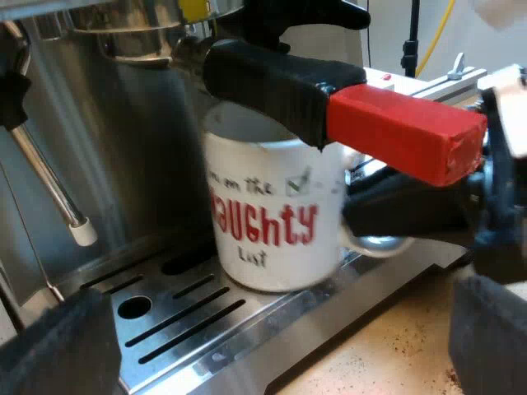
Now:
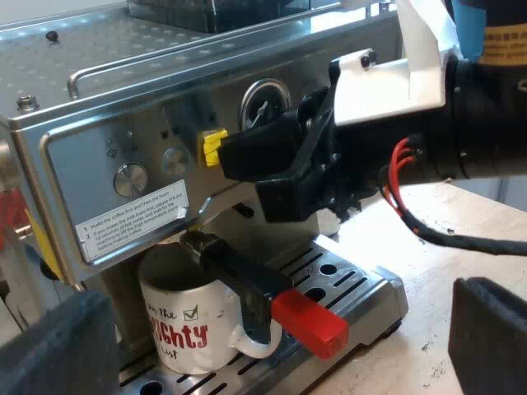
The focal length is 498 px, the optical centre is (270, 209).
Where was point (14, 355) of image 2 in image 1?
on the gripper
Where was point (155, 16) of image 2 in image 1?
out of view
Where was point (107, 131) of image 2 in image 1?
out of view
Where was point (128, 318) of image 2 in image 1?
[108, 211]
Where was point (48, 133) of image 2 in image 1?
out of view
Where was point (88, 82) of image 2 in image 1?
out of view
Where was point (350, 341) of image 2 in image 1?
[420, 260]
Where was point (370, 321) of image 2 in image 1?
hidden
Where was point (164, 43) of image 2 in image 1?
out of view
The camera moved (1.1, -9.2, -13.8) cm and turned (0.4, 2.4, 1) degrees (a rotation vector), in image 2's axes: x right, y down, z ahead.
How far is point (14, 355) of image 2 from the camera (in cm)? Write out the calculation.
Same point in image 1: it moves with the camera, so can't triangulate
Depth by eye: about 8.6 cm
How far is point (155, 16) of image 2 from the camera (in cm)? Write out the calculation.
Same point in image 1: out of view, so can't triangulate
Depth by eye: about 39.1 cm
